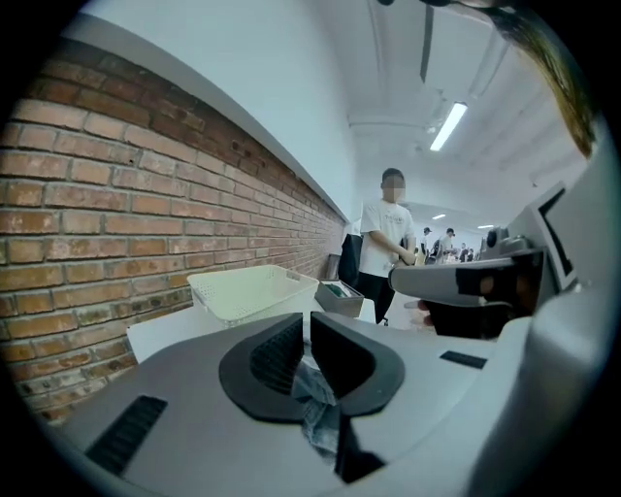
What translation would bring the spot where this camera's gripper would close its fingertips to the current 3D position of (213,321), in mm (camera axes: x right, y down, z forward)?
(-201, 107, 140)

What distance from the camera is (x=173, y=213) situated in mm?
337

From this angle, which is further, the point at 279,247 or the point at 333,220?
the point at 333,220

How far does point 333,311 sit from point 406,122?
2.48 metres

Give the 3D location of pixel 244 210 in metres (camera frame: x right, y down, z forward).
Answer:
(-0.282, -0.151, 0.608)

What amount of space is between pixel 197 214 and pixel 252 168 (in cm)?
32.8

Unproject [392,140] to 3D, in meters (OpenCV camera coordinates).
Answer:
(1.578, -1.938, 2.153)

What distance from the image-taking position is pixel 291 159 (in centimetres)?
68.3

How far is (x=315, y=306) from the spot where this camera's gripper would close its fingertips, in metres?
0.52

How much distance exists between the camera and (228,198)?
1.706 ft

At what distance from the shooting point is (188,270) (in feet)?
1.34

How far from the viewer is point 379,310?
41.41 inches

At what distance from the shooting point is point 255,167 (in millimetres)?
613

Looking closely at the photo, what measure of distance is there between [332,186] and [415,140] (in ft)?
7.12

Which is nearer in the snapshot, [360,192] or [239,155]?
[239,155]

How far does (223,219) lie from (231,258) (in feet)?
0.56

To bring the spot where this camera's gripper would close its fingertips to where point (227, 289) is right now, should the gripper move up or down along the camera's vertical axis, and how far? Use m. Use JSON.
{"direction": "down", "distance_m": 0.098}

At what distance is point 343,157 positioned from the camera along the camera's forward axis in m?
1.63

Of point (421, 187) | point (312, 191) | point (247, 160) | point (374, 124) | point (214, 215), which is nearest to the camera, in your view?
point (214, 215)

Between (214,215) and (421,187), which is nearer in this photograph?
(214,215)

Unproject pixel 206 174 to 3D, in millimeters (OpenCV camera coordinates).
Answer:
(-345, -238, 410)

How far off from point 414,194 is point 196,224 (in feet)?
12.25

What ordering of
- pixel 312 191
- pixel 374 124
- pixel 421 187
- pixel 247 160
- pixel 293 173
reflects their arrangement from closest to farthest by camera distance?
pixel 247 160 → pixel 293 173 → pixel 312 191 → pixel 374 124 → pixel 421 187

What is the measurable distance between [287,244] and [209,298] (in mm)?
680

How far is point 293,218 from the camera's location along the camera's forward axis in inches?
40.80

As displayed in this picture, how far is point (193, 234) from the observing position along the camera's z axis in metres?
0.41

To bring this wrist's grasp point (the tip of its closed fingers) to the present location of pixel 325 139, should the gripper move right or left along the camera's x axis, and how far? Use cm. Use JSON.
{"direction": "right", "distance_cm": 13.1}
